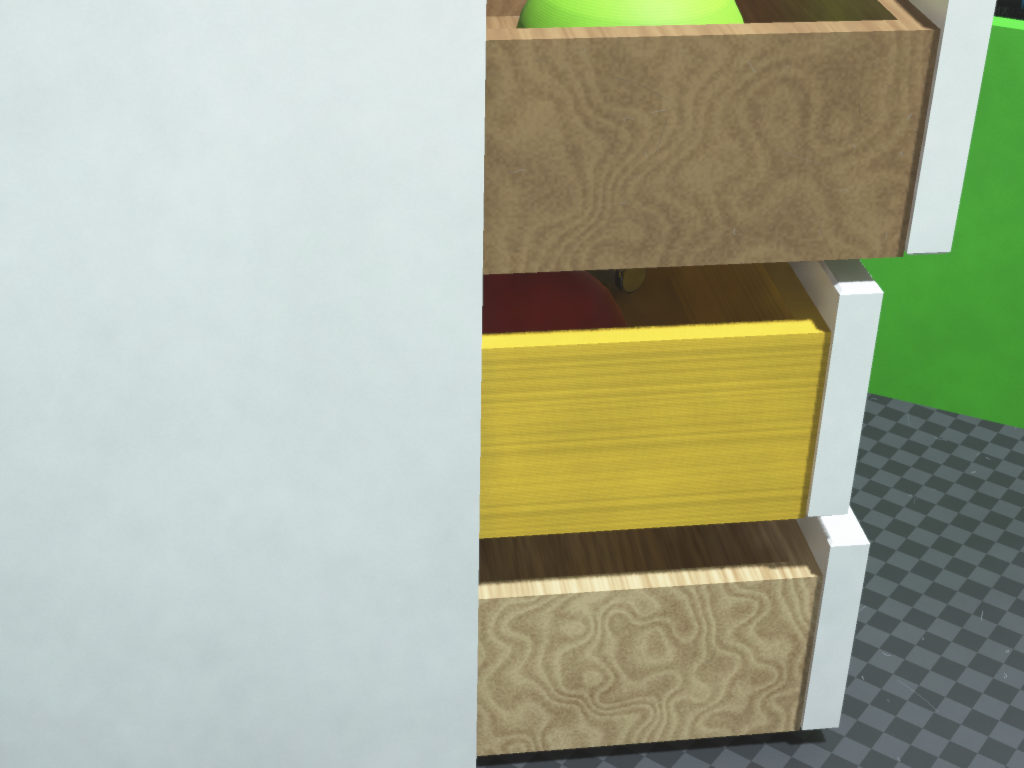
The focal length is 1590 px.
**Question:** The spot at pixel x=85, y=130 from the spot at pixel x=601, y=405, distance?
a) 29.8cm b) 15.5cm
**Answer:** b) 15.5cm

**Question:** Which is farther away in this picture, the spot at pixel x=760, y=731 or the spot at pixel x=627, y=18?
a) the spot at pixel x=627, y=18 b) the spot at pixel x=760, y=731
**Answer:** b) the spot at pixel x=760, y=731

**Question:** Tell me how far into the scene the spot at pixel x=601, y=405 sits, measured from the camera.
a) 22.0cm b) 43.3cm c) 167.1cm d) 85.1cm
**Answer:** b) 43.3cm

